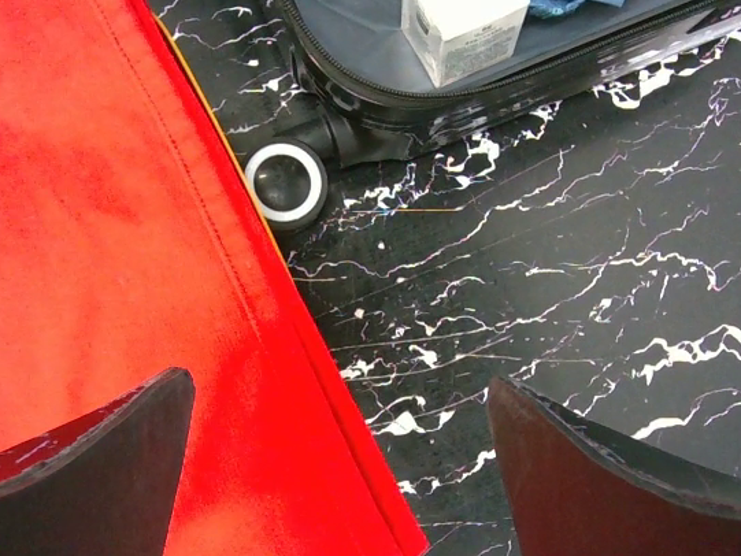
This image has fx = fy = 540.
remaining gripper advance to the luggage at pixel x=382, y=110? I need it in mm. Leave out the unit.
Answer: 167
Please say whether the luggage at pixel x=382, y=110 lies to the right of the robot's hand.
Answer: yes
